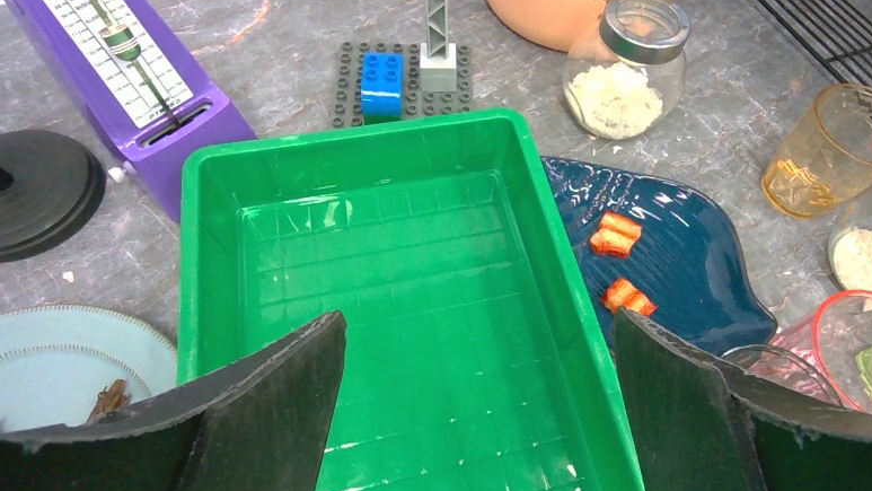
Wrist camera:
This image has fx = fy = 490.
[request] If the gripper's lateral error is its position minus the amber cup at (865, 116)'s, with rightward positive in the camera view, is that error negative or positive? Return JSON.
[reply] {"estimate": "negative"}
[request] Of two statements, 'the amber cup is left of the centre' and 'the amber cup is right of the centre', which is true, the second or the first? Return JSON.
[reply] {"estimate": "the second"}
